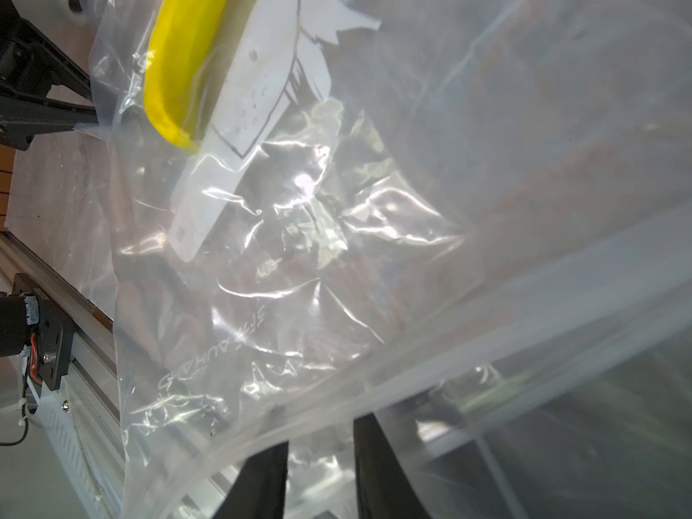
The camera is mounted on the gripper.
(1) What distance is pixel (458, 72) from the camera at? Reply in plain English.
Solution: The scene depth at pixel (458, 72) is 4.3 in.
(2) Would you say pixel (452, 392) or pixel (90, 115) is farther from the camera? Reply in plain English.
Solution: Checking pixel (452, 392) against pixel (90, 115), the farther from the camera turns out to be pixel (90, 115).
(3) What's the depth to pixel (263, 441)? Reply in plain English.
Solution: The camera is separated from pixel (263, 441) by 5.5 in.
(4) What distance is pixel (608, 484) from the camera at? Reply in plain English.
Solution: From where the picture was taken, pixel (608, 484) is about 3.6 in away.
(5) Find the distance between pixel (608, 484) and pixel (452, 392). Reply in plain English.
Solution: Between pixel (608, 484) and pixel (452, 392), the distance is 1.7 in.
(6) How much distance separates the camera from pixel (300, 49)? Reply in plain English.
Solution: Pixel (300, 49) is at a depth of 5.0 in.
